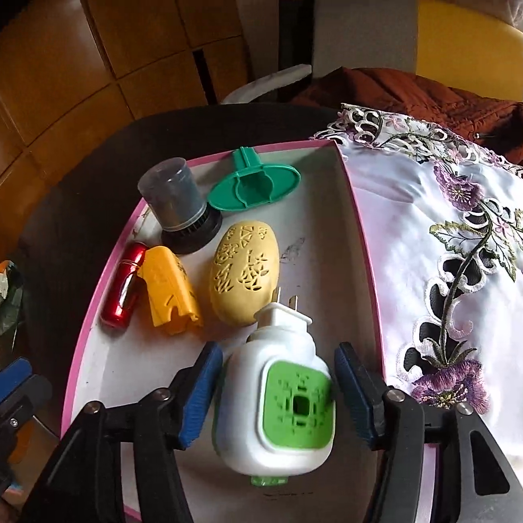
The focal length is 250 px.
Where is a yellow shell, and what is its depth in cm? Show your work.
Position in the image: (244, 271)
Edge pixels: (211, 268), (278, 277)
Size in the image = √((278 - 211)² + (277 - 268)²) = 68 px
True size ≈ 4.1 cm
Depth = focal length · true size / size in the image = 250 · 4.1 / 68 = 15.1 cm
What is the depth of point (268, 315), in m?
0.110
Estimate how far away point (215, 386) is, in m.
0.095
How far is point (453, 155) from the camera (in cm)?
22.7
